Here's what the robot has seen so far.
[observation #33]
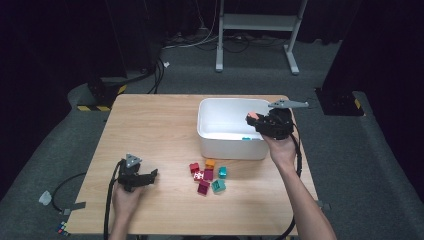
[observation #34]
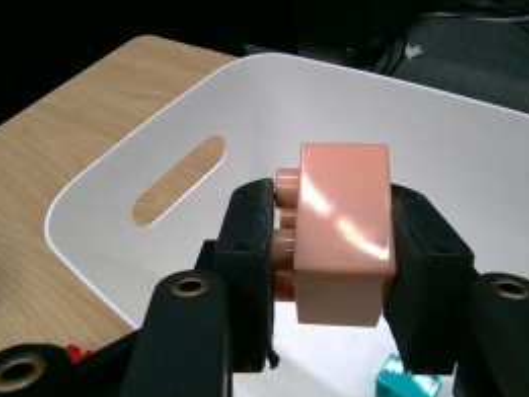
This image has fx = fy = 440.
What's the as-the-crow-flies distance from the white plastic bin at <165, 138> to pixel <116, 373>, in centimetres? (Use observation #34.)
21.6
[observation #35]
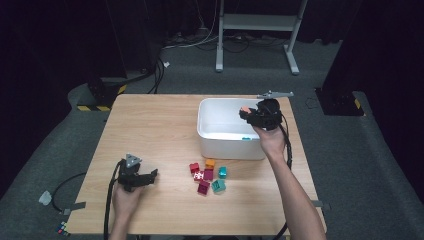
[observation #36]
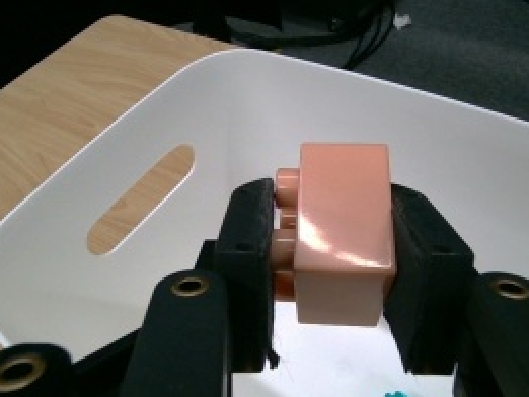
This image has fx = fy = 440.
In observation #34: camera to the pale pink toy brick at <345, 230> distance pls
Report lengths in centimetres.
9.2
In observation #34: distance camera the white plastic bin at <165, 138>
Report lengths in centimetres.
27.1
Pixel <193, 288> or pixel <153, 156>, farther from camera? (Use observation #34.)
pixel <153, 156>
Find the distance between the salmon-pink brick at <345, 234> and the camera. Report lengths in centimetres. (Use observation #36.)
9.2
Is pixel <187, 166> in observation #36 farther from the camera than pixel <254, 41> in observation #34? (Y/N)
N
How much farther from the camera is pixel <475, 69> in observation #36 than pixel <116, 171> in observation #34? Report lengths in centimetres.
119.4
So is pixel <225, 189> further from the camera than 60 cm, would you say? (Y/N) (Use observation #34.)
N
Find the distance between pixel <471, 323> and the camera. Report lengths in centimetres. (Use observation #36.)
6.9
